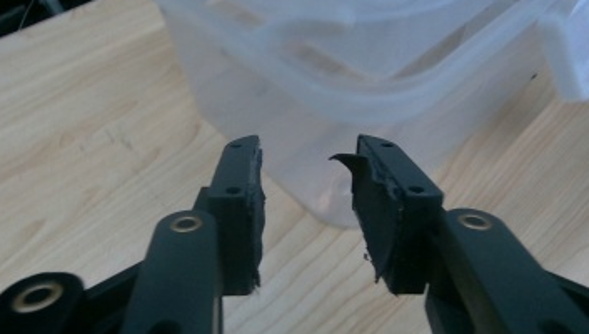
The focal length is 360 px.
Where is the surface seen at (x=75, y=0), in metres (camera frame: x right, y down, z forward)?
(-1.013, -0.769, 1.653)

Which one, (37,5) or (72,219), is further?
(37,5)

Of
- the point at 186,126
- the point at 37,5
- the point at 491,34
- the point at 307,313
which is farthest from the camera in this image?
the point at 37,5

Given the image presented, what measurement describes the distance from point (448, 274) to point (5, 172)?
28.6cm

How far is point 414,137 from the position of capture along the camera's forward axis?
191 mm

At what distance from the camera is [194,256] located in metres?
0.067

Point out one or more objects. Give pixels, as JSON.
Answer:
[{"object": "box", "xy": [331, 75]}]

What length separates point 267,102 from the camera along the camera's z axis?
7.68 inches

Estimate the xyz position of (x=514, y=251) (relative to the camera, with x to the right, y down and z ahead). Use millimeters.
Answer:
(41, 16, 68)

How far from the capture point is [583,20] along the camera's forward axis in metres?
0.193

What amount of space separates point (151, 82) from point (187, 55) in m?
0.082

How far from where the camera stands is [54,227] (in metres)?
0.215

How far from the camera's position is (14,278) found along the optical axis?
0.642 ft

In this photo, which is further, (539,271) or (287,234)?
(287,234)

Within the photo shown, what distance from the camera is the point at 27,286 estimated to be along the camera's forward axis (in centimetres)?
6.1

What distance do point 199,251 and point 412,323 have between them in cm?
14.5

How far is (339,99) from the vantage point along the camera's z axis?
0.134m

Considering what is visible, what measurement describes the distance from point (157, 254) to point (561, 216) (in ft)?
0.748
